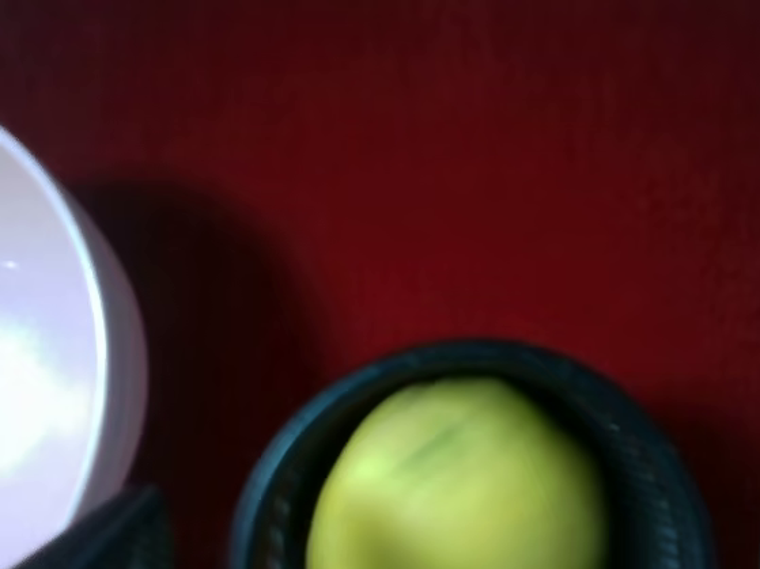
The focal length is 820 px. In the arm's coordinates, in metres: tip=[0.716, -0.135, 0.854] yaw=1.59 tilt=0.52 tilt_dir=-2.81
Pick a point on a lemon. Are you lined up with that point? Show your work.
Lemon: pixel (457, 531)
Spot straight below the gripper: (486, 515)
Gap right in the image ≈ -0.006 m
Gap up in the image ≈ -0.004 m
Image right, in the arm's axes = (cos(yaw), sin(yaw)) = (cos(1.59), sin(1.59)) = (-0.019, 1.000)
Image up, in the arm's axes = (-sin(yaw), cos(yaw)) = (-1.000, -0.019)
Move = gap right × image right + gap up × image up = -0.006 × (-0.019, 1.000) + (-0.004) × (-1.000, -0.019) = (0.004, -0.006) m
Target = tip + move = (0.716, -0.135) + (0.004, -0.006) = (0.720, -0.141) m
Distance to move = √(0.004² + (-0.006)²) = 0.007 m
Lined up (within 0.02 m)? 0.007 < 0.02, so yes
